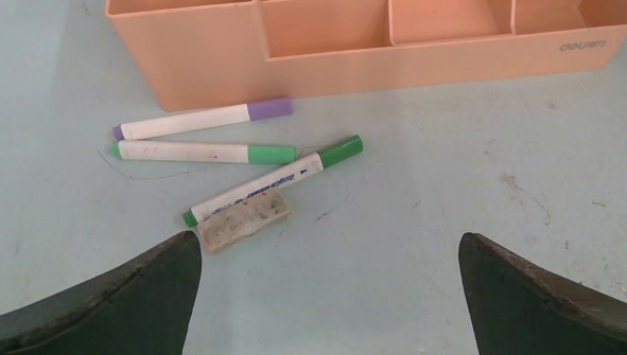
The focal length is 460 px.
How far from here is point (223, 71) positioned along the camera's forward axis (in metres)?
0.297

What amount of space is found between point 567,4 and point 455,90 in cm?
12.2

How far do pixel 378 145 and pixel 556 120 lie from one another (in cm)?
12.6

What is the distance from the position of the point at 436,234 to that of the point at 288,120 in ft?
0.418

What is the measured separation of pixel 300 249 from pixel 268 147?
71 millimetres

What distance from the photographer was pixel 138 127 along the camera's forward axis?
1.021 feet

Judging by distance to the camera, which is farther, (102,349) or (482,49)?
(482,49)

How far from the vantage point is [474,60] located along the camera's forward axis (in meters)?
0.307

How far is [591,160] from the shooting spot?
293 millimetres

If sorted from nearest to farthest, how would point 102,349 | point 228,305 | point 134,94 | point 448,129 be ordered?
1. point 102,349
2. point 228,305
3. point 448,129
4. point 134,94

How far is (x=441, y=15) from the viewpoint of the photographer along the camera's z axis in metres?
0.331

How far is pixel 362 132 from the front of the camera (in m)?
0.313

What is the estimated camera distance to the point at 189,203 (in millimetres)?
295

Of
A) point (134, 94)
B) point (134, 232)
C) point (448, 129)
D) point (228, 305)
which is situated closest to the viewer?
point (228, 305)

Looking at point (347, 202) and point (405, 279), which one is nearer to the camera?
point (405, 279)

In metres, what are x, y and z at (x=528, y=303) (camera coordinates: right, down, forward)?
(0.047, 0.027, 0.095)

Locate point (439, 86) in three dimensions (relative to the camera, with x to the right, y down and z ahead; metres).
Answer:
(0.091, -0.066, 0.327)

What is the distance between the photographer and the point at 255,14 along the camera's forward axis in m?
0.259

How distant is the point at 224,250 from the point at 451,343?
143 millimetres

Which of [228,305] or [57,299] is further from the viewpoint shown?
[228,305]

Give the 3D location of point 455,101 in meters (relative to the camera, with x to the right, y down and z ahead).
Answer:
(0.101, -0.054, 0.320)

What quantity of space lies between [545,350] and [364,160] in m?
0.220

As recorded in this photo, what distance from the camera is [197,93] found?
0.314 meters
